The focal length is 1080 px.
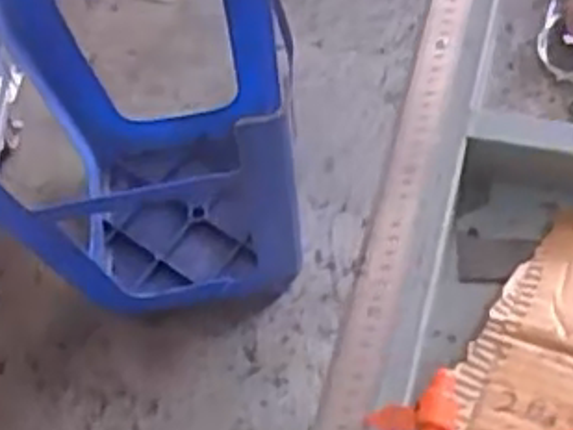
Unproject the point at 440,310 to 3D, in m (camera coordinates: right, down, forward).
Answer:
(0.099, 0.060, 0.688)

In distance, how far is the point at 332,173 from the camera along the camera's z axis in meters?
1.444

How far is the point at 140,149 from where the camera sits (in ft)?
4.795

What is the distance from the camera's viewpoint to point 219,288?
4.413ft

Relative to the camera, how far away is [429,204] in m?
0.668

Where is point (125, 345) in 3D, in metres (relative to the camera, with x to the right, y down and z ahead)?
(-0.196, 0.159, 1.353)

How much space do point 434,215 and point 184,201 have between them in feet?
2.514

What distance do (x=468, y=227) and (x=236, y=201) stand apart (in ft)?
2.255

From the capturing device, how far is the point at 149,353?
1348 mm

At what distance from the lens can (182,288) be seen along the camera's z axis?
52.02 inches

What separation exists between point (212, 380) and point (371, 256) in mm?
702

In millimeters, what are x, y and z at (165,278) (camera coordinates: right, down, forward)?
(-153, 80, 1401)

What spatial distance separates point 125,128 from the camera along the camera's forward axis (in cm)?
143.5

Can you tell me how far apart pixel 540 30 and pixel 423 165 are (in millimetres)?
849

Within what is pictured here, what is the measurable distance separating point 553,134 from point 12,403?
2.764 feet

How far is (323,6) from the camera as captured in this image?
1580 millimetres

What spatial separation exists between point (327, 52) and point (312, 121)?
11.0 cm

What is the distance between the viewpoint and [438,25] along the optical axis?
0.732 m
